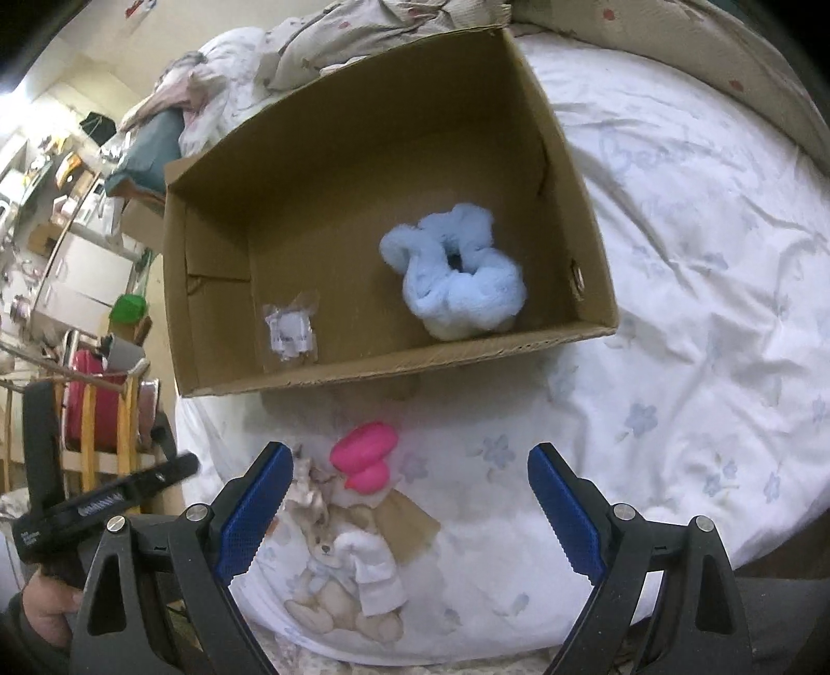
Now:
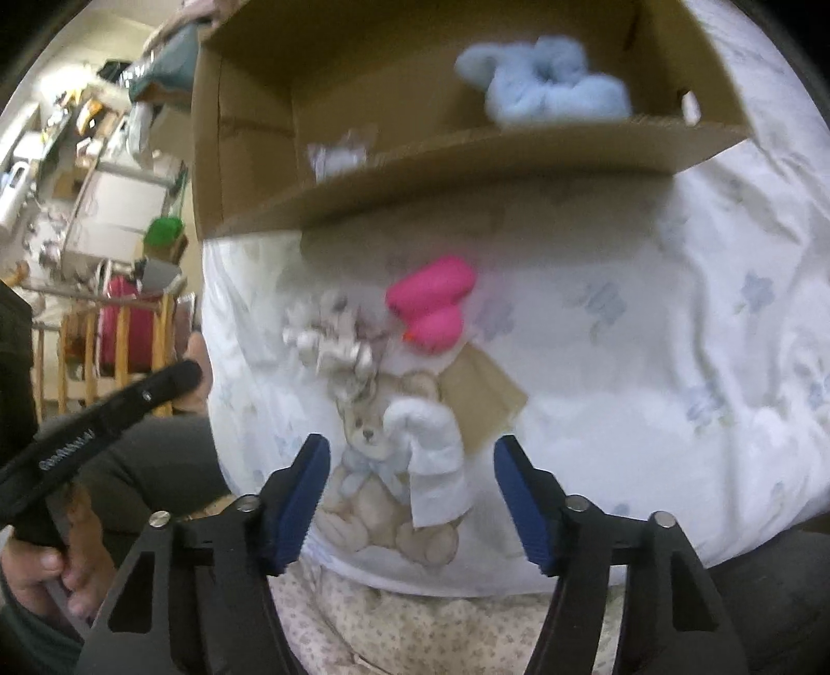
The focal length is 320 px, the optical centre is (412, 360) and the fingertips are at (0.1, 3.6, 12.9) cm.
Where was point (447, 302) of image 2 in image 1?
[375, 461]
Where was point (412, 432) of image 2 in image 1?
[355, 554]
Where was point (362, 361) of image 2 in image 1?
[315, 504]
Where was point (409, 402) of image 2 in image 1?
[351, 534]
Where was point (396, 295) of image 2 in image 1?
[336, 457]
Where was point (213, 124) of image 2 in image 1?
[182, 280]
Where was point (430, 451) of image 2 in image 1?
[370, 565]
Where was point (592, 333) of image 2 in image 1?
[488, 476]
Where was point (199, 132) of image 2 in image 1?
[171, 287]
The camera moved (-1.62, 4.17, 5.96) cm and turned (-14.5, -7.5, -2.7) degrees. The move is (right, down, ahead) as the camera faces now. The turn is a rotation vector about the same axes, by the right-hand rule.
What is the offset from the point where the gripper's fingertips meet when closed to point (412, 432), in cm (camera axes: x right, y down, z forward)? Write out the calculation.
Same point in image 1: (355, 554)
Lens distortion: too large to triangulate
Depth by eye ≈ 14.3 cm
Right of the camera = (x - centre x) · depth / focal length = (412 - 412) · 14.3 / 320 = 0.0 cm
Down from the camera = (y - centre y) · depth / focal length = (432 - 360) · 14.3 / 320 = 3.2 cm
From the fingertips = (right, down, depth) - fingertips = (0.0, 3.2, 14.3) - (0.1, 3.6, 12.9) = (-0.1, -0.4, 1.4) cm
Is that point where the fingertips would close? maybe
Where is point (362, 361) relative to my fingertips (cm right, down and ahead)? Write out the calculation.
Same point in image 1: (315, 504)
Lens distortion: too large to triangulate
Depth by eye ≈ 15.8 cm
Right of the camera = (x - centre x) · depth / focal length = (362 - 412) · 15.8 / 320 = -2.5 cm
Down from the camera = (y - centre y) · depth / focal length = (361 - 360) · 15.8 / 320 = 0.0 cm
From the fingertips = (right, down, depth) - fingertips = (-2.5, 0.0, 15.8) - (0.1, 3.6, 12.9) = (-2.6, -3.6, 2.9) cm
Is that point where the fingertips would close? no
